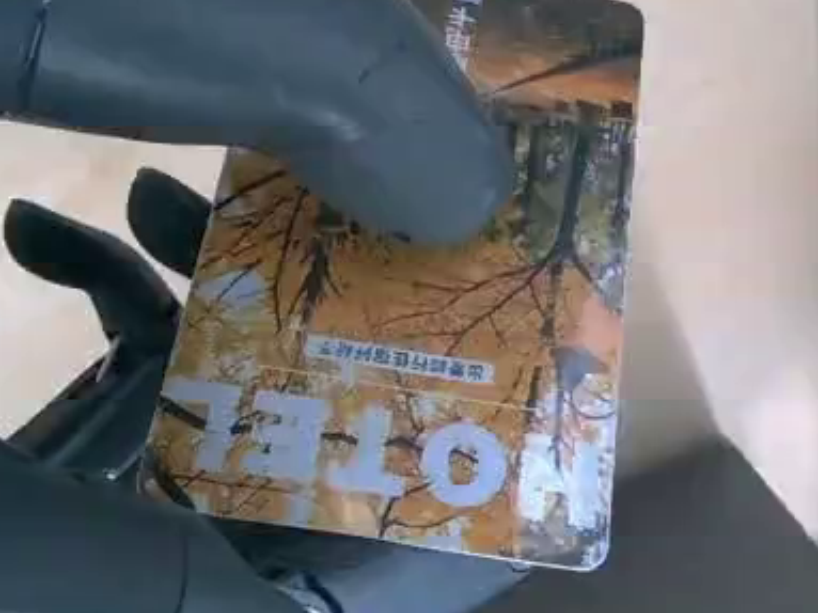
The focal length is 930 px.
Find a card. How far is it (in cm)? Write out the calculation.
Position in the image: (387, 406)
Endpoints: (213, 217), (625, 278)
Span in pixels = sqrt((625 - 213)^2 + (278 - 217)^2) = 416 px
Real span: about 5.4 cm
Distance = focal length * real span / span in pixels = 930 * 5.4 / 416 = 12.1 cm
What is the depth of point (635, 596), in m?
0.40
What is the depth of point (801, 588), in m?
0.37
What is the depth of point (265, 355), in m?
0.11
